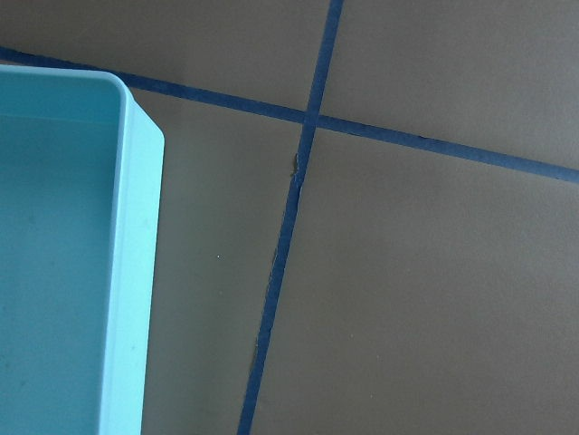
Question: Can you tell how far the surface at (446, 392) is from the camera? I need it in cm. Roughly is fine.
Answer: 34 cm

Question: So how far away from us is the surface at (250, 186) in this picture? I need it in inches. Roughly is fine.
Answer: 13 in

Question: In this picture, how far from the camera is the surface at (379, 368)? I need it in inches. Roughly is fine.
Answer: 13 in

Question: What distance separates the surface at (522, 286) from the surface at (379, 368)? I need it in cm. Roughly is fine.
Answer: 13 cm

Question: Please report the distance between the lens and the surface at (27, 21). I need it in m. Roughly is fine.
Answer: 0.33 m

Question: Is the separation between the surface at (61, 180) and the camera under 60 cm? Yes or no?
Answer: Yes

